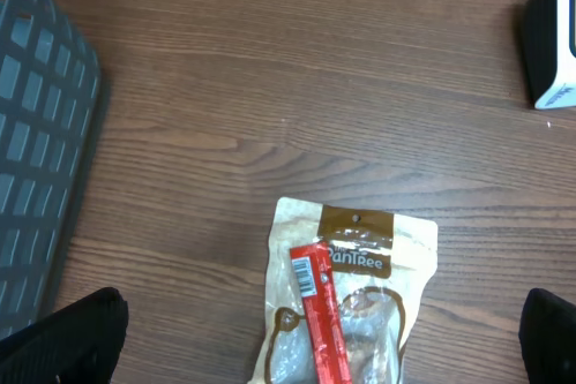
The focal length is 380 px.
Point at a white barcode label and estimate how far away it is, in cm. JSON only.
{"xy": [300, 263], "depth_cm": 32.7}
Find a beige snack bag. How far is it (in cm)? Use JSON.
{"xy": [382, 243], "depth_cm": 34.6}
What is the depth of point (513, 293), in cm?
35.5
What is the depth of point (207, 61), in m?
0.393
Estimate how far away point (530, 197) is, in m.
0.371
